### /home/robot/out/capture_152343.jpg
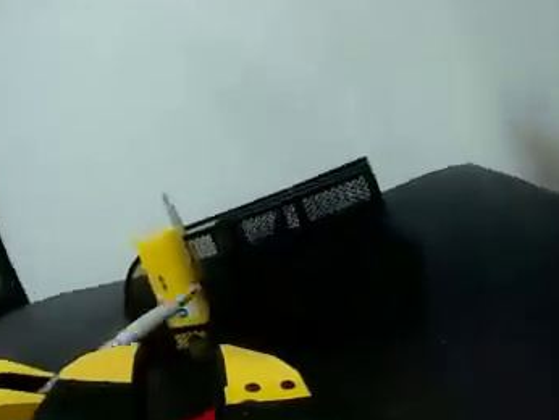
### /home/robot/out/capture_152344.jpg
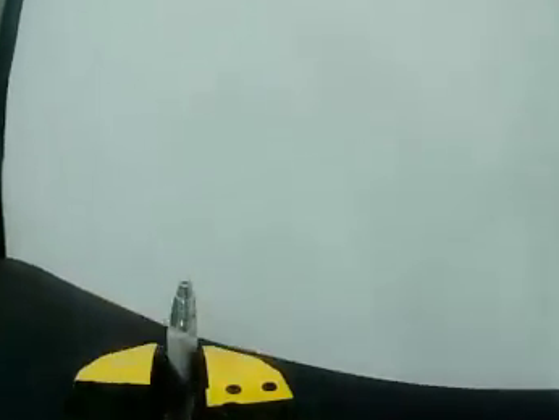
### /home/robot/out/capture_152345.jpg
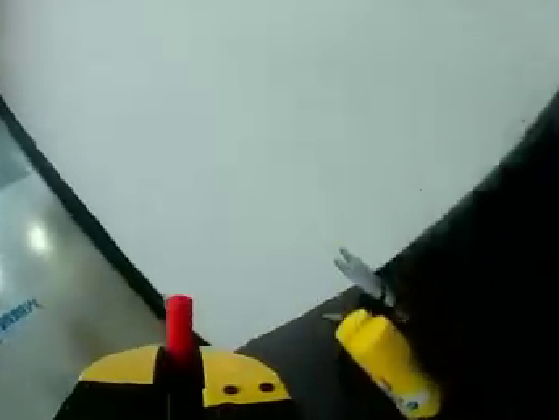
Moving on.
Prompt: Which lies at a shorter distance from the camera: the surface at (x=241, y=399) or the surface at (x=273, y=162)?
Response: The surface at (x=241, y=399)

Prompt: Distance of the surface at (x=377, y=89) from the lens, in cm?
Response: Approximately 49.2 centimetres

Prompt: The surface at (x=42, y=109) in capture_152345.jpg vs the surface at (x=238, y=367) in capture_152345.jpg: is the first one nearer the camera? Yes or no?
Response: No

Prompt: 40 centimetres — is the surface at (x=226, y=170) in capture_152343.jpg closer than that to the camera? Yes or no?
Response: No

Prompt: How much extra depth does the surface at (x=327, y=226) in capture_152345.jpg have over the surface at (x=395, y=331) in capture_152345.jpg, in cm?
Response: Approximately 45.3 centimetres

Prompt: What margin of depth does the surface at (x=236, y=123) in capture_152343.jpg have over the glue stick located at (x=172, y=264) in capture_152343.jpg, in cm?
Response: Approximately 35.6 centimetres

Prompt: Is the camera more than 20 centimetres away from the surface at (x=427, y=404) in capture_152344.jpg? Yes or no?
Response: Yes

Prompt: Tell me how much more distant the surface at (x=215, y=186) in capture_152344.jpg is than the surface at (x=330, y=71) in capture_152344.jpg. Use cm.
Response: Approximately 6.9 centimetres

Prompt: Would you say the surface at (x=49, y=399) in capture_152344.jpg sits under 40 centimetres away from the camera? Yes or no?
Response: Yes

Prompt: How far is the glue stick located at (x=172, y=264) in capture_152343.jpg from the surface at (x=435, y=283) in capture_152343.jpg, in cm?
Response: Approximately 20.2 centimetres

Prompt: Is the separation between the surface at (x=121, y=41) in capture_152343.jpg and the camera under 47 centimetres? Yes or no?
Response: No

